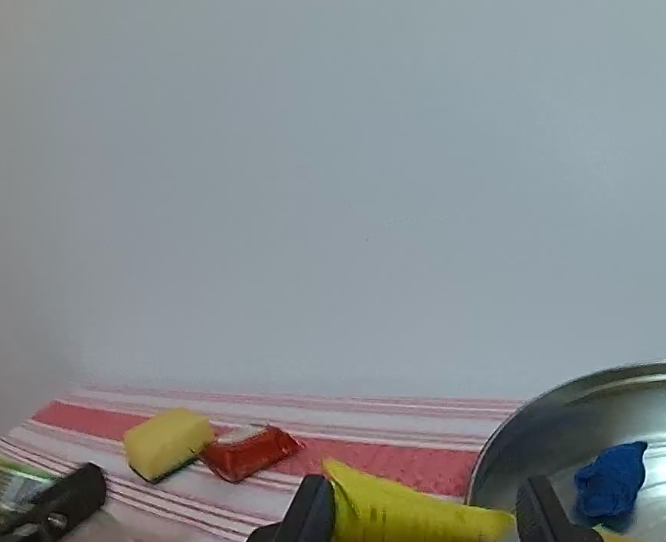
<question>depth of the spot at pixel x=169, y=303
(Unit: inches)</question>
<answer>21.8 inches from the camera.</answer>
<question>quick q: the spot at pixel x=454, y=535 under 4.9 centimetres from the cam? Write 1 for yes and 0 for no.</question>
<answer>0</answer>
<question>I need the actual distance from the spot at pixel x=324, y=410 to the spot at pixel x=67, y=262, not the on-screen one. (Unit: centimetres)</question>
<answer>My estimate is 45.0 centimetres.</answer>
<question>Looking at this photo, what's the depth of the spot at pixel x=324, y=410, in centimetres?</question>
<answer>Looks like 46.2 centimetres.</answer>
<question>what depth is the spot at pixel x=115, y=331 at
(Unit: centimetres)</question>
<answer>61.1 centimetres.</answer>
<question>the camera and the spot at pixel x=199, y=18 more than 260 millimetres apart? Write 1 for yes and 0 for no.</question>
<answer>1</answer>
